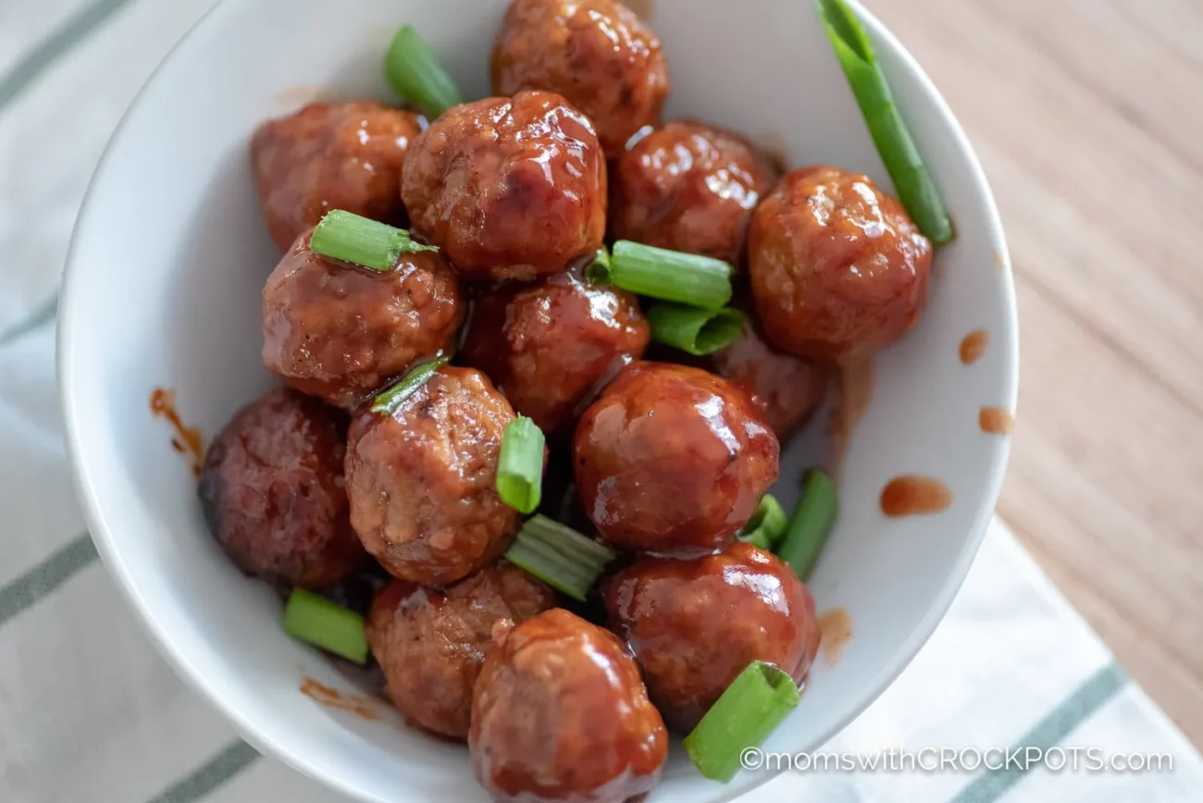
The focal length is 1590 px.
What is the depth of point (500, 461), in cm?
22.7
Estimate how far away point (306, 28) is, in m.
0.253
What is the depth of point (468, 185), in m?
0.233
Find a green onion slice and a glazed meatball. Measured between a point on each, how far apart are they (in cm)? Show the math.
Green onion slice: pixel (664, 274), depth ≈ 24.6 cm
Glazed meatball: pixel (431, 478), depth ≈ 22.4 cm
Offset across the image ≈ 4.6 cm
Depth offset = 24.6 - 22.4 = 2.2 cm
Straight-line distance = √(offset across the image² + depth offset²) = √(4.6² + 2.2²) = 5.1 cm
